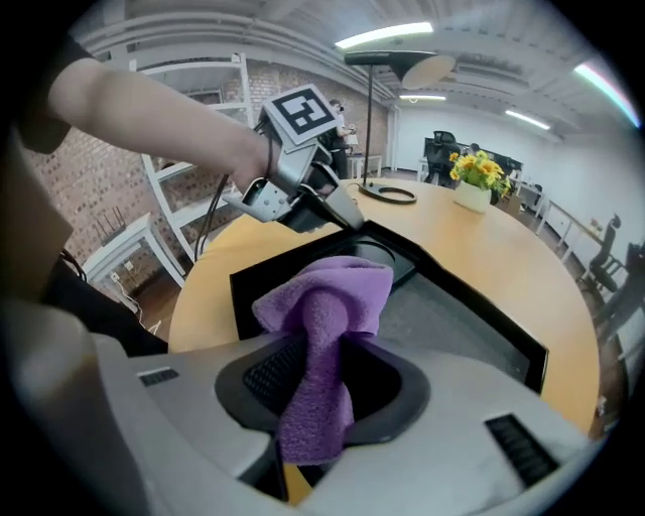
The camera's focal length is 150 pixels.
<question>As seen in the photo, which lies farther from the camera: the cloth near column 327, row 303 or the tray floor near column 454, row 323?
[a] the cloth [b] the tray floor</question>
<answer>[b] the tray floor</answer>
<question>Is it point column 366, row 217 or point column 393, row 346 that's closer to the camera?
[a] point column 393, row 346 [b] point column 366, row 217</question>
<answer>[a] point column 393, row 346</answer>
<question>Distance of the tray floor near column 454, row 323 relative to the cloth near column 327, row 303?
[a] 0.146 m [b] 0.073 m [c] 0.037 m</question>
<answer>[a] 0.146 m</answer>
<question>Find the real distance, not the image one, between point column 305, row 197 and point column 299, row 127.
[a] 0.092 m [b] 0.020 m [c] 0.033 m [d] 0.055 m</question>
<answer>[a] 0.092 m</answer>
<question>From this vantage point, how far off is point column 305, row 197?
[a] 0.103 m [b] 0.206 m</question>
<answer>[b] 0.206 m</answer>
